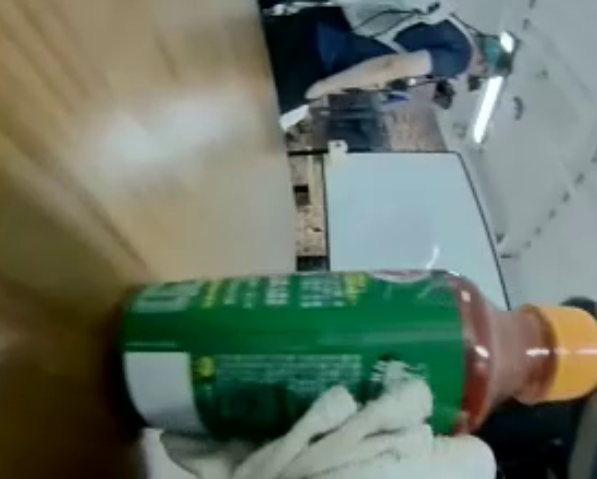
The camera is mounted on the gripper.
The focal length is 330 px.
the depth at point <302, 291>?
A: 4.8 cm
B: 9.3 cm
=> B
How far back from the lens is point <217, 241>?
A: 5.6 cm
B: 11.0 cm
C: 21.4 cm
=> C
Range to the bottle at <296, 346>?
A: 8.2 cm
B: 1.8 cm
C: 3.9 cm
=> A
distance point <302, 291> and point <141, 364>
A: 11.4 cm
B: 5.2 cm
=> B
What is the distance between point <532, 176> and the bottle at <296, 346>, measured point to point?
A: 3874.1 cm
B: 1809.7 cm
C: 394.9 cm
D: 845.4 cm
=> C
